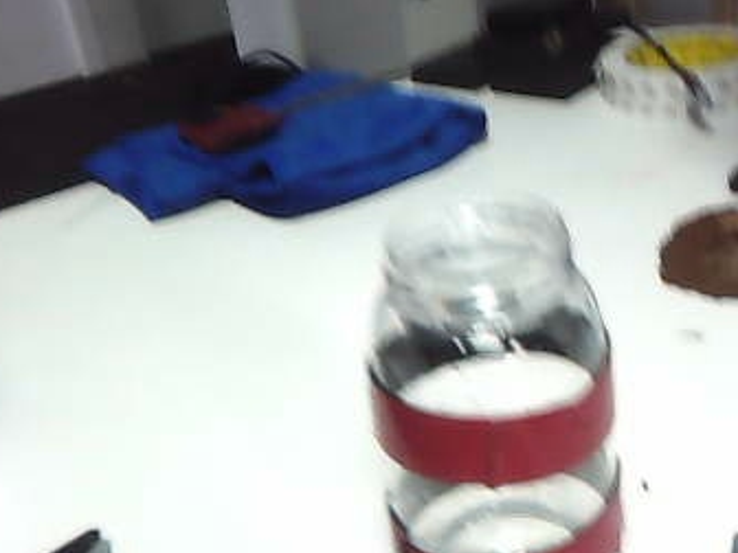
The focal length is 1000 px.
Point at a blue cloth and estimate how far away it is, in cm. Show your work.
Position in the image: (352, 145)
Edges: (137, 204), (439, 96)
Apparent size = sqrt((439 - 137)^2 + (204 - 96)^2) = 321 px
True size ≈ 20.2 cm
Depth = focal length * true size / apparent size = 1000 * 20.2 / 321 = 62.9 cm
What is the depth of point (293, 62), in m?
2.32
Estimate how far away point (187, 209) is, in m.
0.62
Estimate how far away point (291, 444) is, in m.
0.39
